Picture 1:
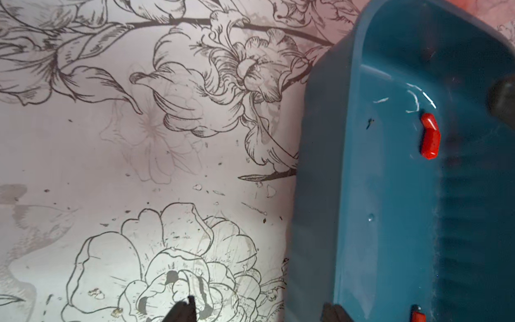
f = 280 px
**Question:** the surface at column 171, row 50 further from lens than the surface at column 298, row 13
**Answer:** no

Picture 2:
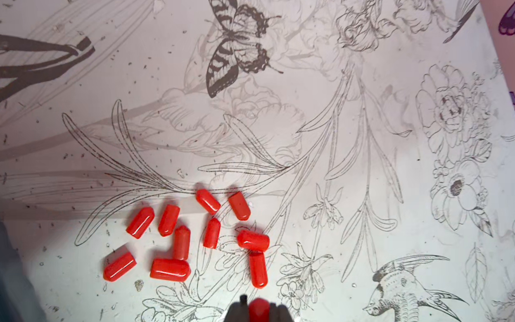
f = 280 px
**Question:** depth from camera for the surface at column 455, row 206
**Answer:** 30.6 centimeters

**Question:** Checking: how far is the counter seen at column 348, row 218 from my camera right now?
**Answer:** 24.2 centimeters

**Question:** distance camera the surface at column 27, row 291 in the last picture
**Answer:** 14.6 centimeters

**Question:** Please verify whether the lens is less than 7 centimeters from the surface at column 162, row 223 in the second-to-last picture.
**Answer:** no

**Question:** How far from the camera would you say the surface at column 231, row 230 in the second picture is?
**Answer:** 19.7 centimeters

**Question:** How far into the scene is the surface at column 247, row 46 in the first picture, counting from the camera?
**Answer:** 17.8 centimeters

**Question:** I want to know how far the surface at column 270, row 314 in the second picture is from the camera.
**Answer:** 8.6 centimeters

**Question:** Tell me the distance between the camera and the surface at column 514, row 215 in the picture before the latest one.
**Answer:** 19.1 centimeters

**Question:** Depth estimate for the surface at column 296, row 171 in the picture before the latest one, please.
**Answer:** 17.6 centimeters

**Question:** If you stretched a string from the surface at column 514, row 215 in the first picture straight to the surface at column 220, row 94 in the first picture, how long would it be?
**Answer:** 21.4 centimeters

